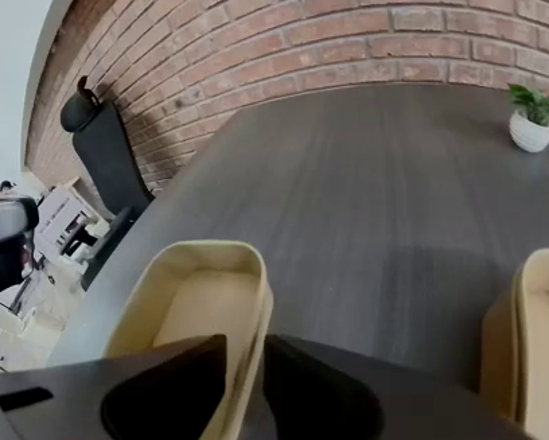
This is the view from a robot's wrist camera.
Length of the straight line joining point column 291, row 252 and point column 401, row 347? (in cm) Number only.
11.5

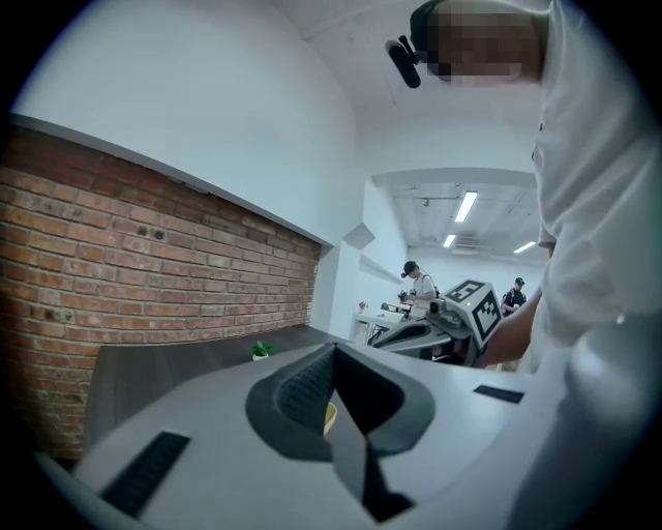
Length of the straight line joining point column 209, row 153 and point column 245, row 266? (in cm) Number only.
55.5

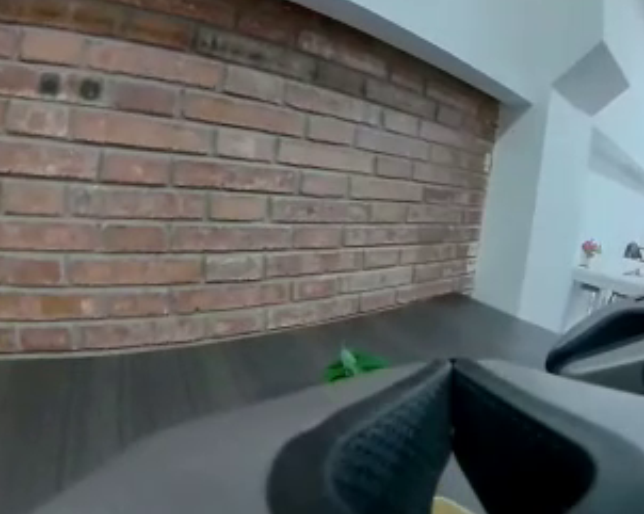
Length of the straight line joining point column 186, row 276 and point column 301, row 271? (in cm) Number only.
23.7

